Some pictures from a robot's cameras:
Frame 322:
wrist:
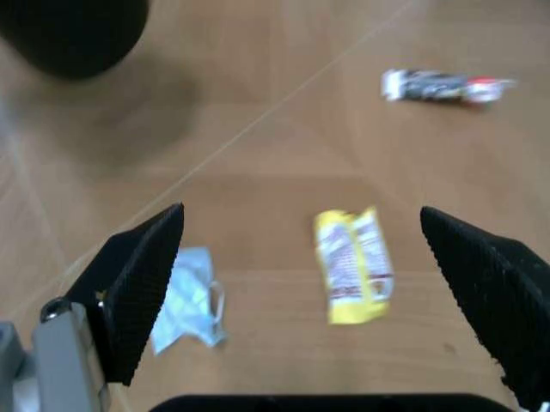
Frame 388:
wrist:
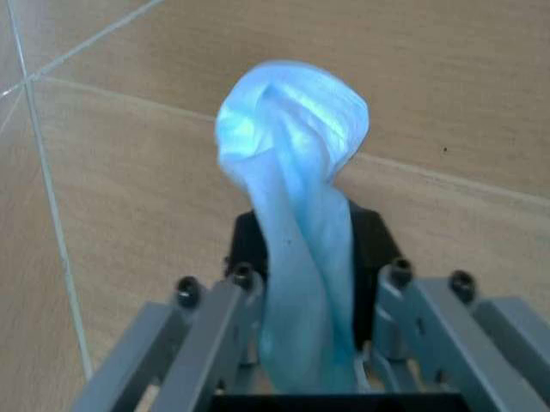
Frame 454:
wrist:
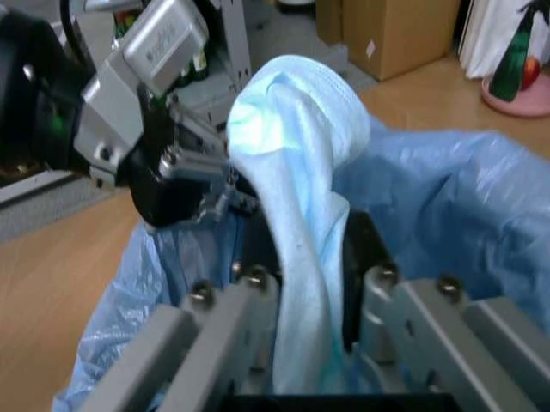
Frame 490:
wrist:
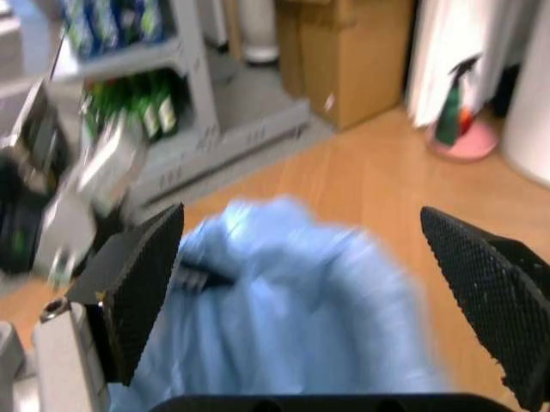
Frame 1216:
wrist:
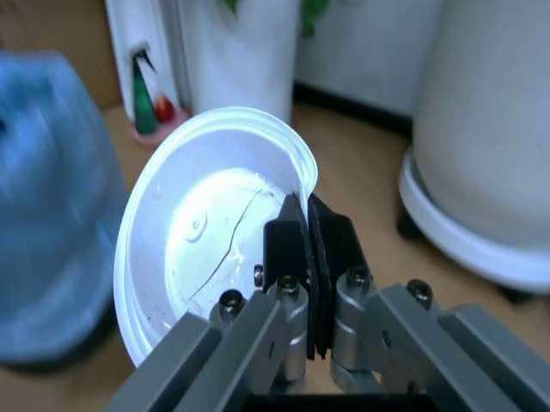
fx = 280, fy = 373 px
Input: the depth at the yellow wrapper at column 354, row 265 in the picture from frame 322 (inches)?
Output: 14 in.
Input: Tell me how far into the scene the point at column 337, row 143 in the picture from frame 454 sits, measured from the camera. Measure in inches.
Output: 5 in.
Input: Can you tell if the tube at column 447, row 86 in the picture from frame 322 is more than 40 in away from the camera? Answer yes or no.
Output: No.
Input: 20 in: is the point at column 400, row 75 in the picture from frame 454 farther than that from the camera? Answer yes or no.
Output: Yes.
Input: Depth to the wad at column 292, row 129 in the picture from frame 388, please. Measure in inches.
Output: 5 in.
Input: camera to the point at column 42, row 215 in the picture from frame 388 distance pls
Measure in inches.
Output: 6 in.
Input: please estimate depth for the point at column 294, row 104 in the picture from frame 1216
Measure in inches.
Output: 46 in.
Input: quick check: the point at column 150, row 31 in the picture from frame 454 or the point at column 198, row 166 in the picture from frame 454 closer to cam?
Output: The point at column 150, row 31 in the picture from frame 454.
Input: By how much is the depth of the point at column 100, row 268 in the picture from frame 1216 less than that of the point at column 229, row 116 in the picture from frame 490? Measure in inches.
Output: 38 in.
